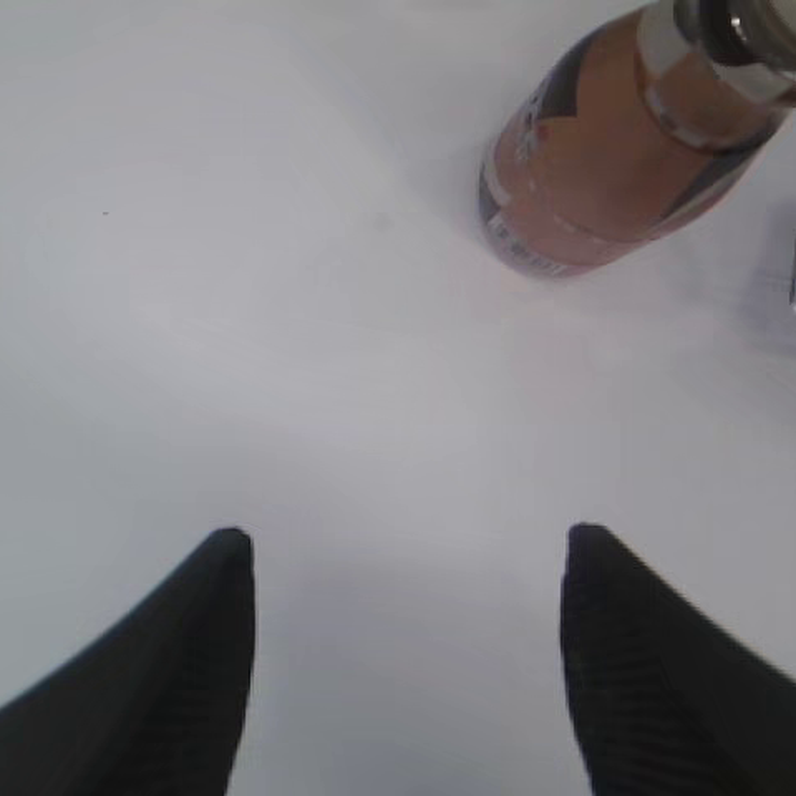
Distance from the fingertips to the bottle: 118 mm.
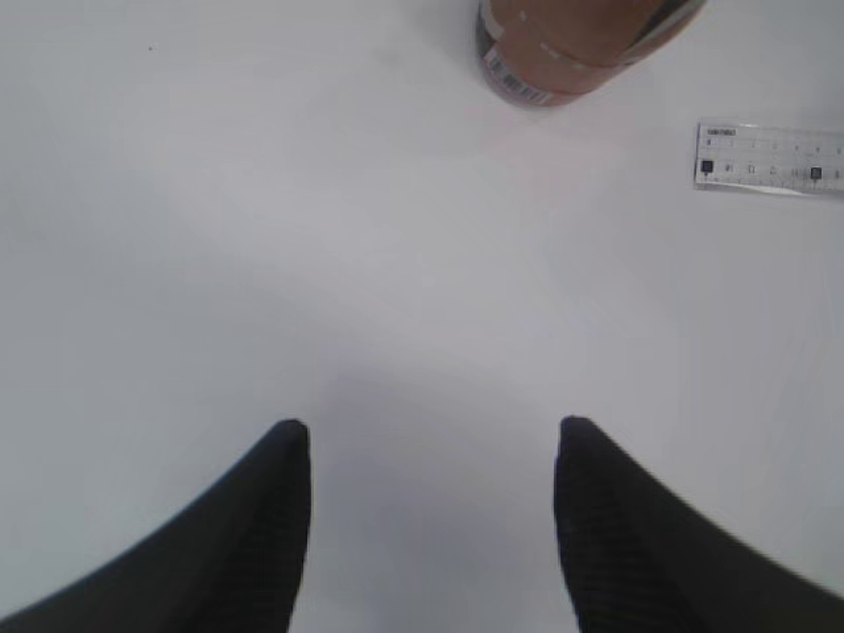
Distance from the fingertips to the bottle: 144 mm.
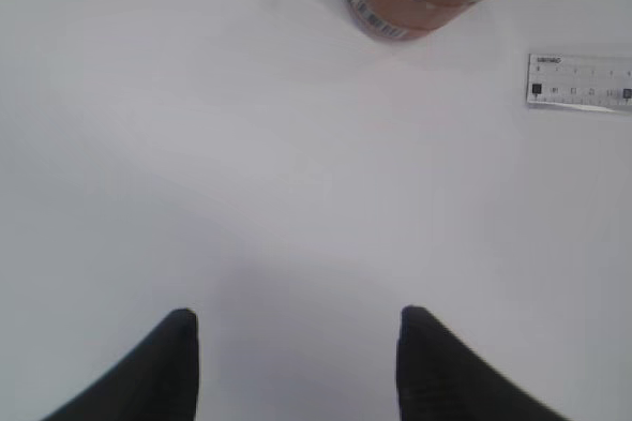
Distance from the fingertips to the ruler: 236 mm.
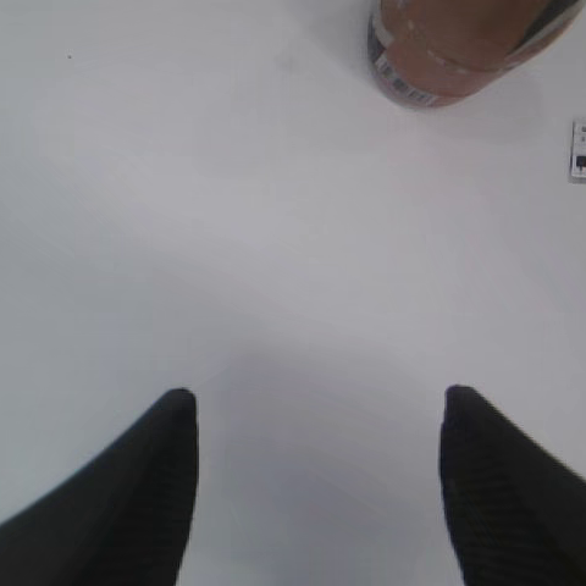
Distance from the fingertips to the bottle: 145 mm.
